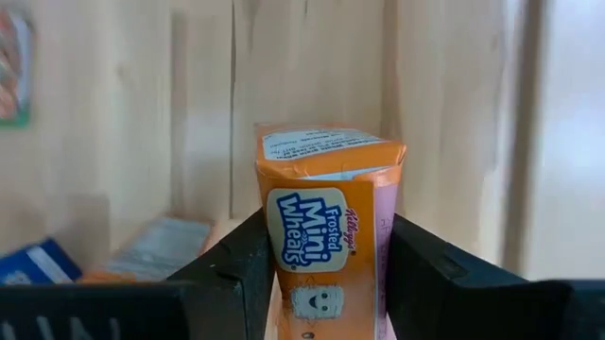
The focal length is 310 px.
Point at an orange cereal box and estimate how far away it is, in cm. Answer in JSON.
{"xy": [328, 166], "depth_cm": 7.6}
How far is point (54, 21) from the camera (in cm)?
21.2
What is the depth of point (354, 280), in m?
0.08
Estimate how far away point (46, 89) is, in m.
0.21
